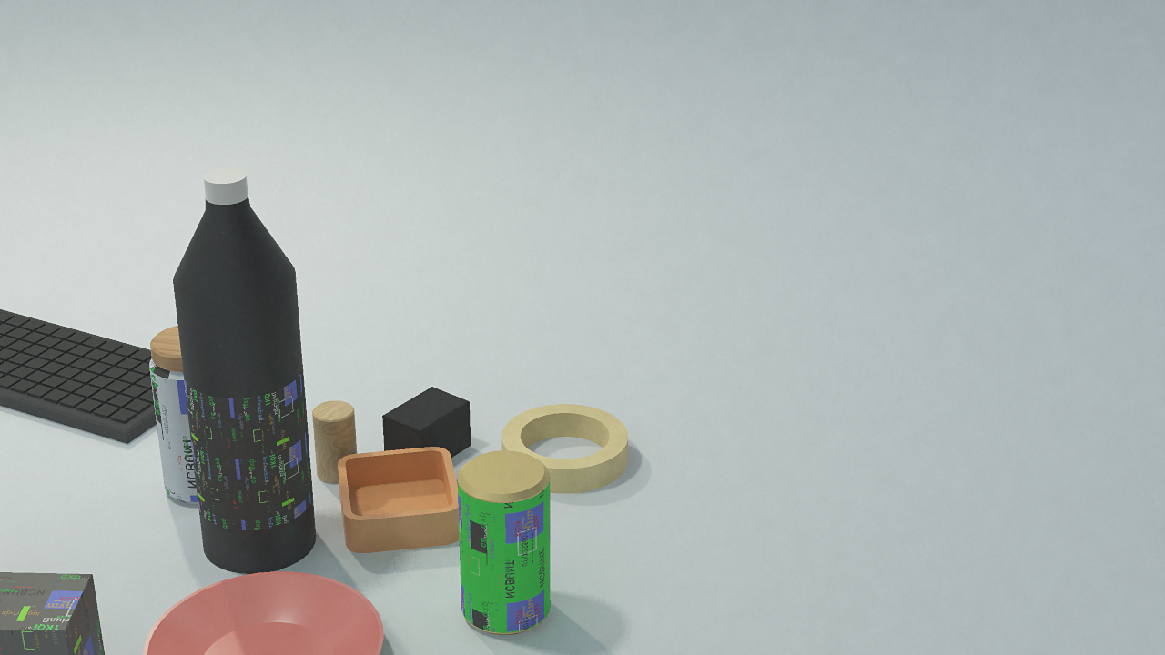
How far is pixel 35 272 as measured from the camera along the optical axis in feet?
5.89

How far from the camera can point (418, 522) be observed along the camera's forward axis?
1.34 m

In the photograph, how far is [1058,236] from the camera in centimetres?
189.3

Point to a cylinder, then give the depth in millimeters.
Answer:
(333, 437), 1413 millimeters

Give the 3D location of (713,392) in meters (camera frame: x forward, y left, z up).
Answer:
(1.577, -0.120, -0.060)

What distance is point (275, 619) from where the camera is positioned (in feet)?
4.14

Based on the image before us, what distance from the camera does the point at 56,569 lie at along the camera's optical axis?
4.346ft

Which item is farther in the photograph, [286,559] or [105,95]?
[105,95]

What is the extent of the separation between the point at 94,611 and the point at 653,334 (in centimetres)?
66.1

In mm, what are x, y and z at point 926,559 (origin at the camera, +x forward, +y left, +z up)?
(1343, -269, -181)

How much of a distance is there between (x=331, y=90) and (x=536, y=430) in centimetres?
95.3

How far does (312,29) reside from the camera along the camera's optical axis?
2.54 metres

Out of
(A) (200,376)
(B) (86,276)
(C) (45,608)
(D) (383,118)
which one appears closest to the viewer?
(C) (45,608)

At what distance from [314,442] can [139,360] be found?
10.00 inches

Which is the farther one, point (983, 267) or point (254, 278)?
point (983, 267)

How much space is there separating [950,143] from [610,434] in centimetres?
86.8

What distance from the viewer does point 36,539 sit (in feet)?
4.46

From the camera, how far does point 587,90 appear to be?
90.84 inches

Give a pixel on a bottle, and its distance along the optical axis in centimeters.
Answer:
(244,386), 124.6 centimeters
